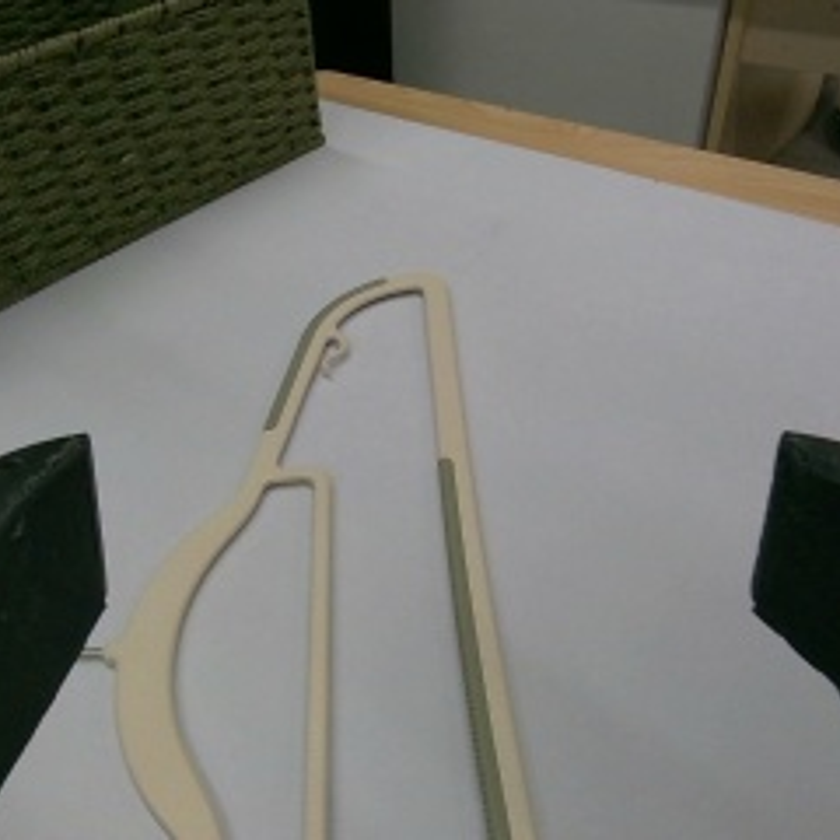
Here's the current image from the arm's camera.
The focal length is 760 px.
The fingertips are 5.5 in off the table.
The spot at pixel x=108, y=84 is 3.6 in above the table.
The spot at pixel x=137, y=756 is 0.0 in above the table.
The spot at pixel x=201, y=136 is 1.7 in above the table.
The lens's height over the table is 8.7 in.
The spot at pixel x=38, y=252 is 0.9 in above the table.
